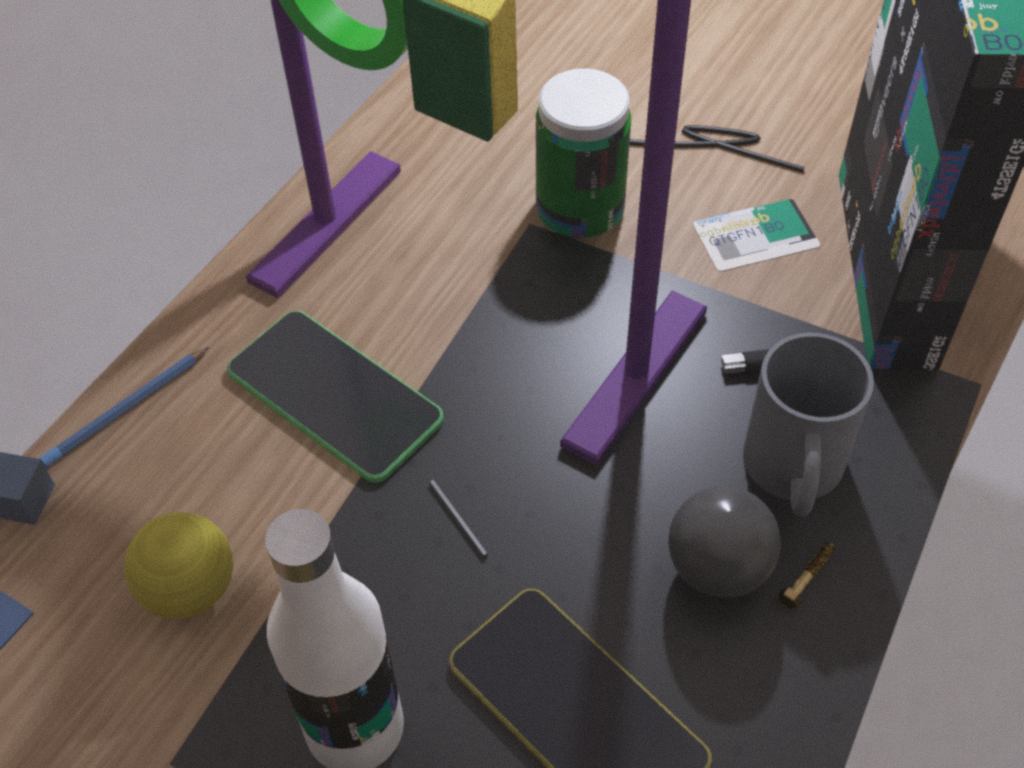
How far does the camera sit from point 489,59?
743 mm

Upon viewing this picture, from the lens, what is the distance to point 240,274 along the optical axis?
3.305ft

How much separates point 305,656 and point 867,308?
19.83 inches

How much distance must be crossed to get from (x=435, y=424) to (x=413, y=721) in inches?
8.41

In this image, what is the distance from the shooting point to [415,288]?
996 millimetres

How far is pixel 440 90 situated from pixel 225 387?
0.292m

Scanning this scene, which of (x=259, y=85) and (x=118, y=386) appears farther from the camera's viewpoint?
(x=259, y=85)

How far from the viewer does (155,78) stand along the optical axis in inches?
99.15

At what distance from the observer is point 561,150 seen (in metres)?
0.947

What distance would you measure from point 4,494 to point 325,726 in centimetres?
29.3

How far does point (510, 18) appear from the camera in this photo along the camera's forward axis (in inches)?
29.27

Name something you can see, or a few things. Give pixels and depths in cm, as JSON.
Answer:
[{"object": "jar", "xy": [582, 152], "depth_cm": 94.3}, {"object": "pencil", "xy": [120, 408], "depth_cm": 92.5}]

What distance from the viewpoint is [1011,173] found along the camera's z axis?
783 mm

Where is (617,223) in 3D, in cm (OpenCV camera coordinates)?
(8.3, -12.6, 102.4)

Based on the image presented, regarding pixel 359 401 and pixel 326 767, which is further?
pixel 359 401

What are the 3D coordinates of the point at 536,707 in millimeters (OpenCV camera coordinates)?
(15, 196, 788)

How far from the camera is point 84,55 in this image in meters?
2.562
